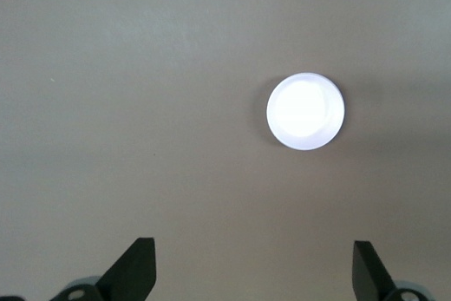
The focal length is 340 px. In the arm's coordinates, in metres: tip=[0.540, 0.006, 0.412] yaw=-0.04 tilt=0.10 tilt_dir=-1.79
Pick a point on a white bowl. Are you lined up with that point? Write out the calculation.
White bowl: at (306, 111)
Spot straight below the gripper: (273, 127)
Offset right in the picture: about 0.054 m
Offset up in the picture: about 0.024 m
Picture right, in the arm's axes = (cos(yaw), sin(yaw)) = (cos(-0.04), sin(-0.04)) = (0.999, -0.040)
Picture up, in the arm's axes = (-sin(yaw), cos(yaw)) = (0.040, 0.999)
Move = offset right * picture right + offset up * picture up = 0.054 * (0.999, -0.040) + 0.024 * (0.040, 0.999) = (0.055, 0.022) m
New position = tip + move = (0.540, 0.006) + (0.055, 0.022) = (0.595, 0.028) m
Length of the move = sqrt(0.055^2 + 0.022^2) = 0.059 m
Lined up (within 0.02 m)? 0.059 >= 0.02, so no
